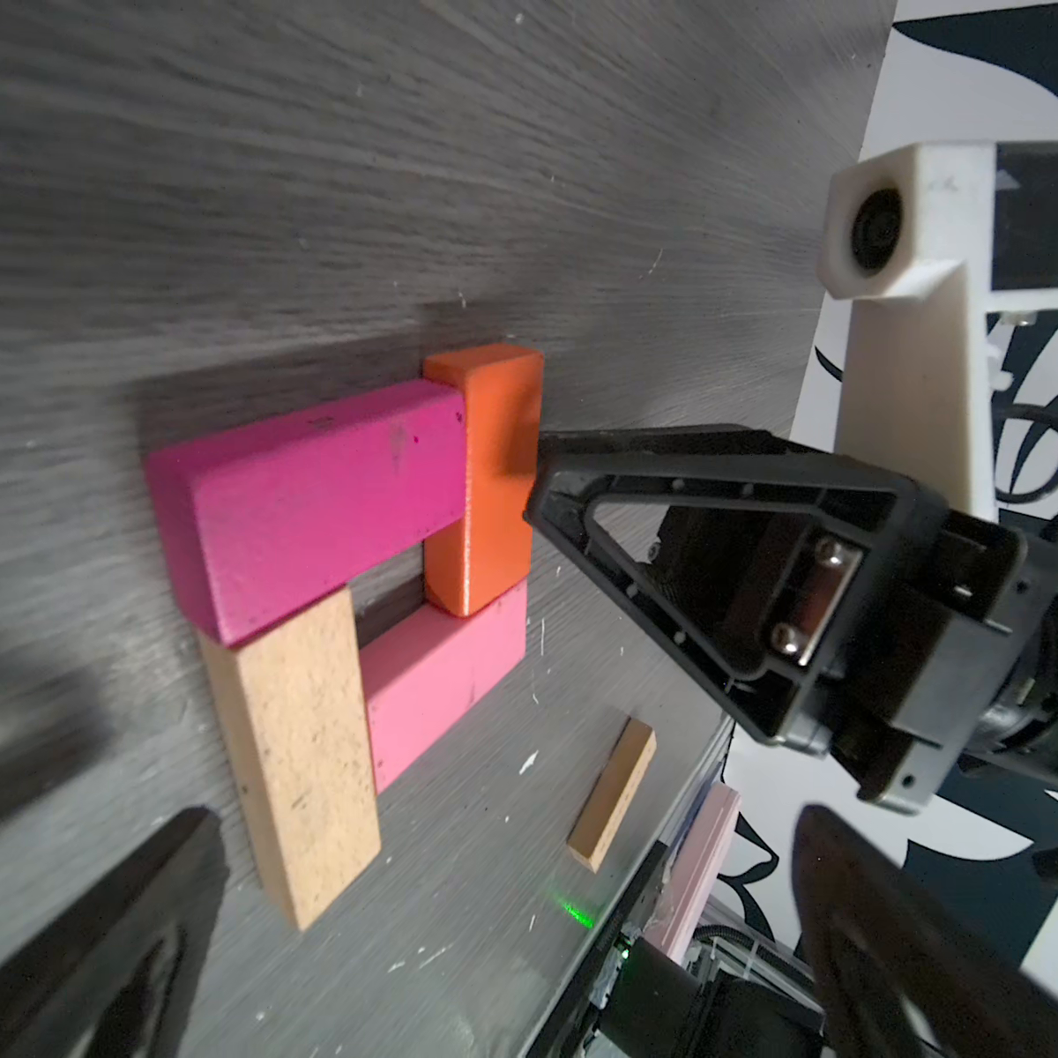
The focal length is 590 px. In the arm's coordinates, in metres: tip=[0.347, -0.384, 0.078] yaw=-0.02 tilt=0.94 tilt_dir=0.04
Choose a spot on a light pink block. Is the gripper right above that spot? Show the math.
Light pink block: at (435, 697)
Where the gripper would land: (316, 720)
Error right in the picture ≈ 0.034 m
Error up in the picture ≈ -0.018 m (measured in the arm's xy plane; from this camera angle, the point appears above the landing spot)
Picture right, in the arm's axes = (cos(yaw), sin(yaw)) = (cos(-0.02), sin(-0.02)) = (1.000, -0.020)
Picture up, in the arm's axes = (-sin(yaw), cos(yaw)) = (0.020, 1.000)
Move = error right × picture right + error up × picture up = 0.034 × (1.000, -0.020) + (-0.018) × (0.020, 1.000) = (0.034, -0.019) m
Target = tip + move = (0.347, -0.384) + (0.034, -0.019) = (0.381, -0.403) m
Length of the move = √(0.034² + (-0.019)²) = 0.039 m
Lined up (within 0.02 m)? 0.039 ≥ 0.02, so no
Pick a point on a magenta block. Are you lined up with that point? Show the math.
Magenta block: at (316, 506)
Where the gripper would land: (316, 720)
Error right in the picture ≈ 0.005 m
Error up in the picture ≈ 0.043 m
Picture right, in the arm's axes = (cos(yaw), sin(yaw)) = (cos(-0.02), sin(-0.02)) = (1.000, -0.020)
Picture up, in the arm's axes = (-sin(yaw), cos(yaw)) = (0.020, 1.000)
Move = error right × picture right + error up × picture up = 0.005 × (1.000, -0.020) + 0.043 × (0.020, 1.000) = (0.006, 0.043) m
Target = tip + move = (0.347, -0.384) + (0.006, 0.043) = (0.353, -0.341) m
Length of the move = √(0.006² + 0.043²) = 0.043 m
Lined up (within 0.02 m)? 0.043 ≥ 0.02, so no
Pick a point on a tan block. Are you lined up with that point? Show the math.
Tan block: at (304, 753)
Where the gripper would land: (316, 720)
Error right in the picture ≈ -0.003 m
Error up in the picture ≈ -0.006 m
Picture right, in the arm's axes = (cos(yaw), sin(yaw)) = (cos(-0.02), sin(-0.02)) = (1.000, -0.020)
Picture up, in the arm's axes = (-sin(yaw), cos(yaw)) = (0.020, 1.000)
Move = error right × picture right + error up × picture up = -0.003 × (1.000, -0.020) + (-0.006) × (0.020, 1.000) = (-0.003, -0.006) m
Target = tip + move = (0.347, -0.384) + (-0.003, -0.006) = (0.344, -0.390) m
Length of the move = √((-0.003)² + (-0.006)²) = 0.007 m
Lined up (within 0.02 m)? 0.007 < 0.02, so yes
